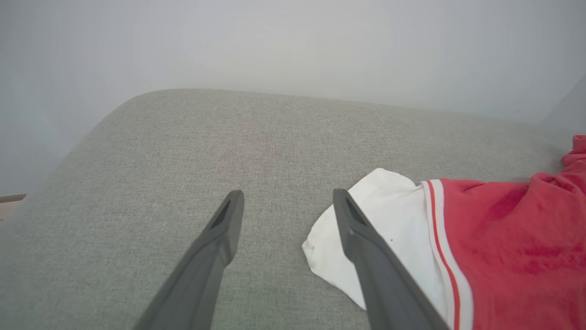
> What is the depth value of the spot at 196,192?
It's roughly 22.0 centimeters from the lens.
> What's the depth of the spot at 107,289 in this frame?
The spot at 107,289 sits about 15.9 centimeters away.
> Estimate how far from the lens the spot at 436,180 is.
Roughly 21.9 centimeters.
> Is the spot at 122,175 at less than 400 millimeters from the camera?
Yes.
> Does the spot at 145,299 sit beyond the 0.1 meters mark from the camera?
Yes.
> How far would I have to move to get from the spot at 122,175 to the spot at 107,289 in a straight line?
It comes to 11.8 centimeters.
